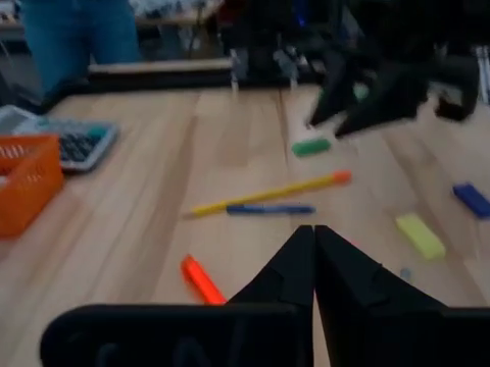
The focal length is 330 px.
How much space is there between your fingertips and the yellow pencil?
Close to 27.0 centimeters.

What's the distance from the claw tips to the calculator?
I estimate 43.5 centimeters.

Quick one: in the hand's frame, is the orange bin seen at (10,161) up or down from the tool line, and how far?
The up/down move of the end effector in its own frame that lines it up with the orange bin seen at (10,161) is 4.3 centimeters down.

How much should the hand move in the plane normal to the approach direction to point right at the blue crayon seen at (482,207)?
It's 18.1 centimeters to the right and 7.5 centimeters down in the gripper's frame.

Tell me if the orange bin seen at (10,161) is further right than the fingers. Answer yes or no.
no

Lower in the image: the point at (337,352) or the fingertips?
In the image, the point at (337,352) appears lower than the fingertips.

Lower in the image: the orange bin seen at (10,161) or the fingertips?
The fingertips are lower in the image.

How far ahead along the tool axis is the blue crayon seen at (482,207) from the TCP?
Approx. 20.2 centimeters.

